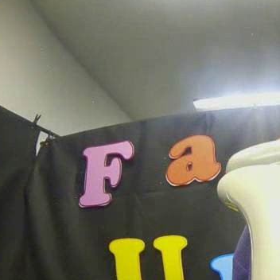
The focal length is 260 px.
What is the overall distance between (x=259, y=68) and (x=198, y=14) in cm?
96.6

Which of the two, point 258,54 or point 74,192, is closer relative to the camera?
point 74,192

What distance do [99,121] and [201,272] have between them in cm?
214.0

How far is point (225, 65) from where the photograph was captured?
243.9 centimetres

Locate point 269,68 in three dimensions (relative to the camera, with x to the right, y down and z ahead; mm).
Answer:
(1188, -884, 2354)

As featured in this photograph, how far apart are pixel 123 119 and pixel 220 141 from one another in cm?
219.2

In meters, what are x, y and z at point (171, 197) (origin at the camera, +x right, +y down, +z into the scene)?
(0.117, 0.249, 0.971)

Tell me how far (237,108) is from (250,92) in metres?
1.857

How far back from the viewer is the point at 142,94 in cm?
299.0

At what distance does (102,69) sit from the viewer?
262.3 centimetres

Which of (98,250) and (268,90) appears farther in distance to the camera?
(268,90)

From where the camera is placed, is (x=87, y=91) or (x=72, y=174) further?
(x=87, y=91)

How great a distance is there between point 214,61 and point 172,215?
1.980m

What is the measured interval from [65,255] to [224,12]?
2107 mm

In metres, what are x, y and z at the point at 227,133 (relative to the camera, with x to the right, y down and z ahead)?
(0.362, -0.035, 1.048)

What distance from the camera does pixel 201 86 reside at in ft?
9.127

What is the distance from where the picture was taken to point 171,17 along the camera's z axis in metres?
1.992

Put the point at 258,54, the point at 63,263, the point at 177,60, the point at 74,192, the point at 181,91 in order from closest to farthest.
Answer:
the point at 63,263 → the point at 74,192 → the point at 258,54 → the point at 177,60 → the point at 181,91

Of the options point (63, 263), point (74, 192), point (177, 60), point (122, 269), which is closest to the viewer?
point (122, 269)

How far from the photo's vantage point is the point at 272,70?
92.85 inches

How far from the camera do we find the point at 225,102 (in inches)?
114.04

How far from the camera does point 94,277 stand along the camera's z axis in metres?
0.890

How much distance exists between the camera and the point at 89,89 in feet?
8.553
